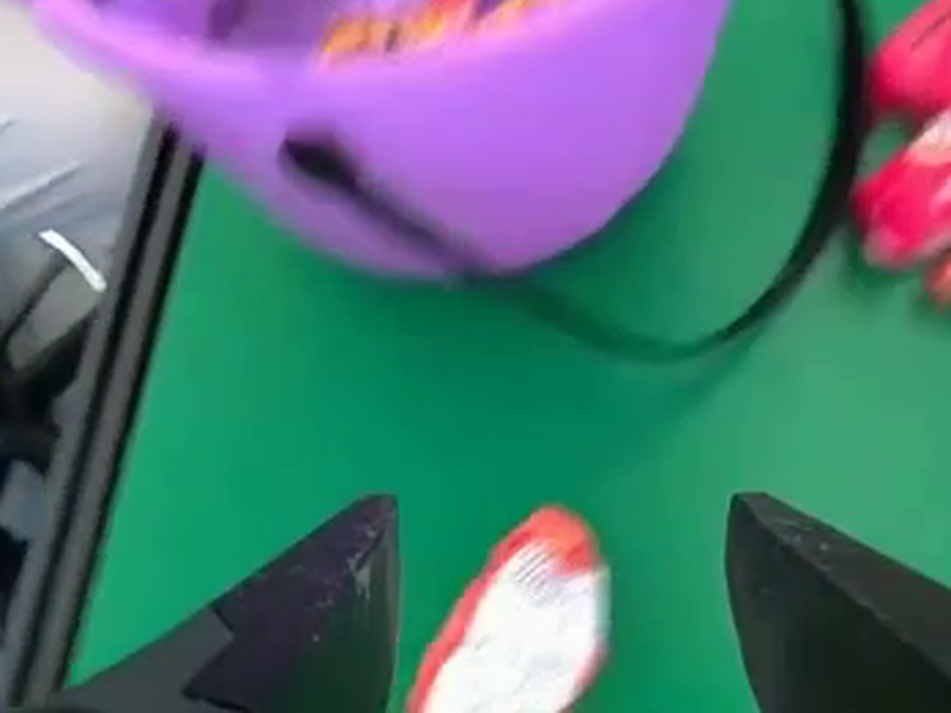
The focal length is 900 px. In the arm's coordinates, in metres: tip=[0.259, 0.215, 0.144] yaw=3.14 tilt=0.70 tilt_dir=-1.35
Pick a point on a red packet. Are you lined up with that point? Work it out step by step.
Red packet: pixel (515, 659)
Going straight down, the gripper lands at: (622, 616)
Error right in the image ≈ -0.028 m
Error up in the image ≈ -0.011 m
Image right, in the arm's axes = (cos(yaw), sin(yaw)) = (cos(3.14), sin(3.14)) = (-1.000, 0.002)
Image up, in the arm's axes = (-sin(yaw), cos(yaw)) = (-0.002, -1.000)
Move = error right × image right + error up × image up = -0.028 × (-1.000, 0.002) + (-0.011) × (-0.002, -1.000) = (0.028, 0.011) m
New position = tip + move = (0.259, 0.215) + (0.028, 0.011) = (0.287, 0.226) m
Distance to move = √(0.028² + 0.011²) = 0.030 m
Lined up (within 0.02 m)? 0.030 ≥ 0.02, so no
